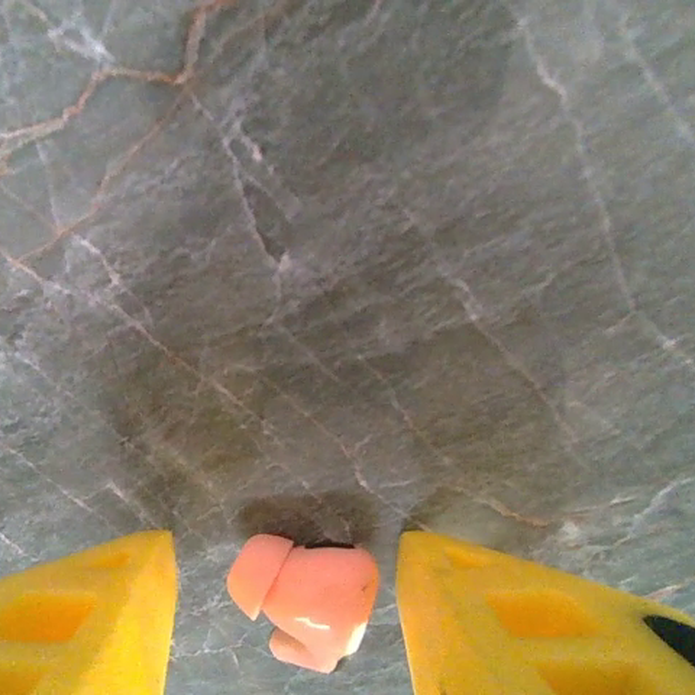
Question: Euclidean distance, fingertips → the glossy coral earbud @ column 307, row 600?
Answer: 0.9 centimetres.

